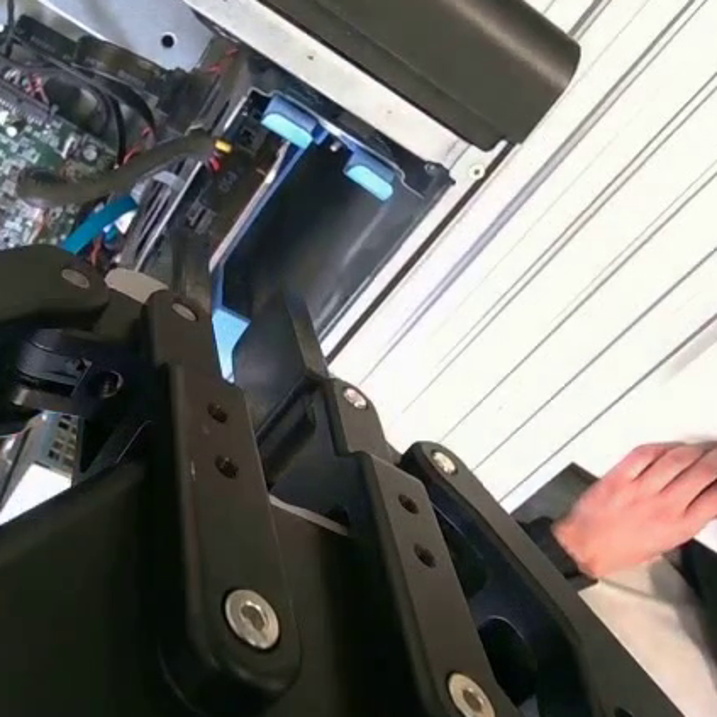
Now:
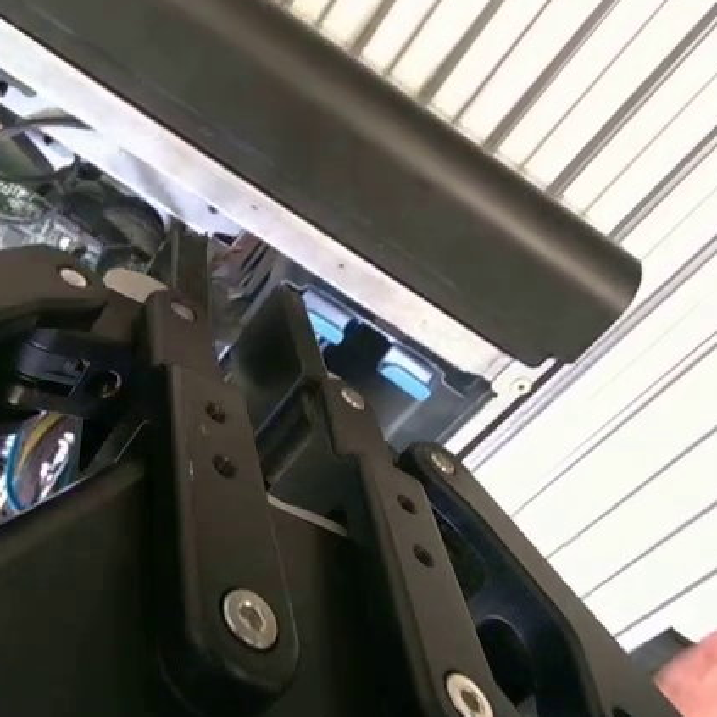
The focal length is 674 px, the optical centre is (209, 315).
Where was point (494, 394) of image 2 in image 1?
[451, 182]
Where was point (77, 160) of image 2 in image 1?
[11, 20]
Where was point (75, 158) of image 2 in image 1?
[8, 19]
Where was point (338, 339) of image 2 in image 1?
[306, 143]
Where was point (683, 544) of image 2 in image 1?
[595, 377]
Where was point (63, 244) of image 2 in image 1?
[1, 119]
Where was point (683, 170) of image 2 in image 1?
[596, 13]
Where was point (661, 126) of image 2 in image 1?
out of view
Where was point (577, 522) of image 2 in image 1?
[504, 366]
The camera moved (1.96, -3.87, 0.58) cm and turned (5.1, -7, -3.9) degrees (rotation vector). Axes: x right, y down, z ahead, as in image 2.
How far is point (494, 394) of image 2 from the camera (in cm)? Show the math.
Match in image 1: (451, 182)
Lens distortion: small
Corrected for the turn = (451, 182) rotated by (-5.1, 7, 3.9) degrees = (552, 258)
Parallax in y = 258 - 394 = -136 px
Pixels from centre = 258 - 315 = -57 px
Depth = (focal length × move down - pixels from centre × move ahead) / parallax = (674 × (-3.87) - (-57) × 0.58) / (-136) = (-2608.38 - (-33.06)) / (-136) = -2575.32 / (-136) = 18.9 cm
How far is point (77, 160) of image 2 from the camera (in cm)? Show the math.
Match in image 1: (11, 20)
Lens distortion: small
Corrected for the turn = (11, 20) rotated by (-5.1, 7, 3.9) degrees = (120, 86)
Parallax in y = 86 - 160 = -74 px
Pixels from centre = 86 - 315 = -229 px
Depth = (focal length × move down - pixels from centre × move ahead) / parallax = (674 × (-3.87) - (-229) × 0.58) / (-74) = (-2608.38 - (-132.82)) / (-74) = -2475.56 / (-74) = 33.5 cm
